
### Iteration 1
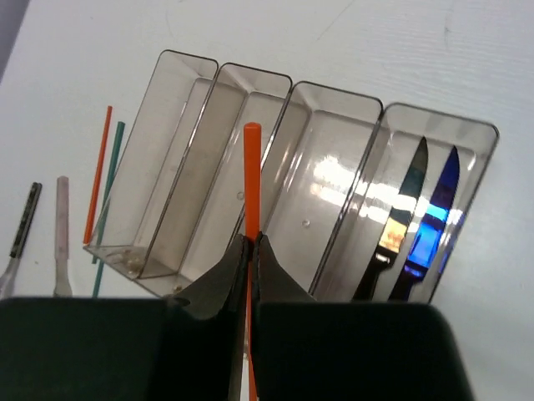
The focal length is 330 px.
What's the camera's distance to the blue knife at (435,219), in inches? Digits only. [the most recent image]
10.8
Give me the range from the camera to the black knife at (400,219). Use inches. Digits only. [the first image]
11.3

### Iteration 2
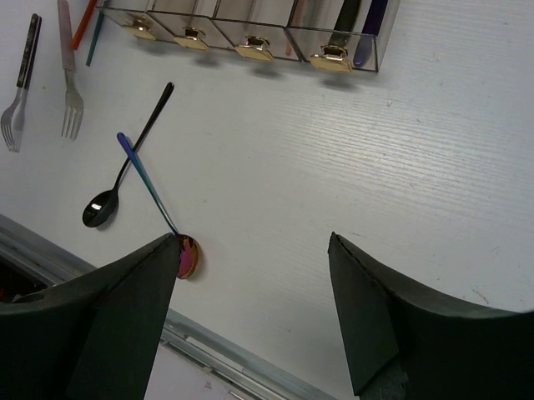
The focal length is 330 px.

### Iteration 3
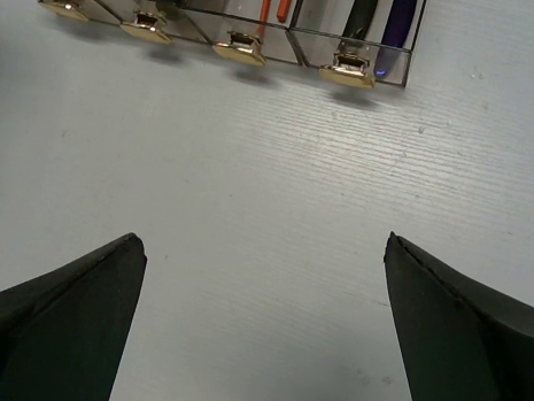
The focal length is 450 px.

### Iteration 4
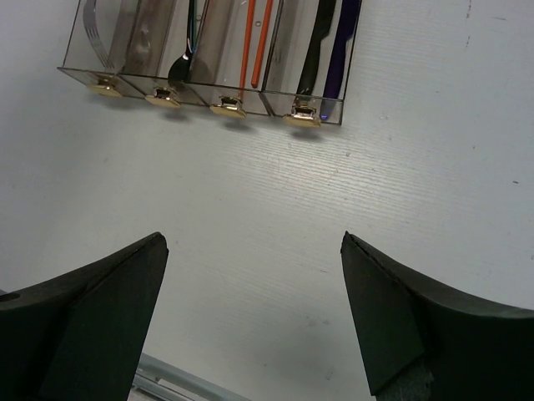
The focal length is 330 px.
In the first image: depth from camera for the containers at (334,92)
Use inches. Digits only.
10.5
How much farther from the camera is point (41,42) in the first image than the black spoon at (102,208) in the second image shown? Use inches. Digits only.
4.4
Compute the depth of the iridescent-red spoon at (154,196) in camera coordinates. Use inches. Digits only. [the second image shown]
15.8
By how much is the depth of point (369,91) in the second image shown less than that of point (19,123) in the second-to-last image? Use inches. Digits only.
3.6
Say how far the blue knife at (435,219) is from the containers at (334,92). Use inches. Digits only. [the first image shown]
5.4
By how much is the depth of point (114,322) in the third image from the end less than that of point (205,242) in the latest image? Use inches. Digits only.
11.6
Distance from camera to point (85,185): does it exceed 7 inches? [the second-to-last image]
Yes.
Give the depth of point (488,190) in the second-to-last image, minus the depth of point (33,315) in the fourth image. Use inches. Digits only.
9.6
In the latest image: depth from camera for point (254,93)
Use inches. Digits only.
12.9
